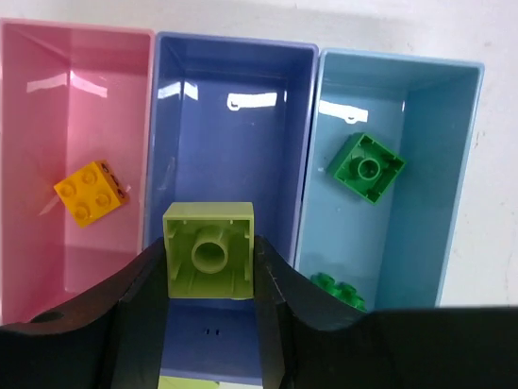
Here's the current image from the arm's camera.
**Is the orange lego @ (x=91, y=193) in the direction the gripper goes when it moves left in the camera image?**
yes

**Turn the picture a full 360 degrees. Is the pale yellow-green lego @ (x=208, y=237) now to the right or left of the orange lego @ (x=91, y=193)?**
right

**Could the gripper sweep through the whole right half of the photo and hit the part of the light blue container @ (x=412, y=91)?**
yes

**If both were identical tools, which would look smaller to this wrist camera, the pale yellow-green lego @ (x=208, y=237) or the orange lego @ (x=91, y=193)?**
the orange lego

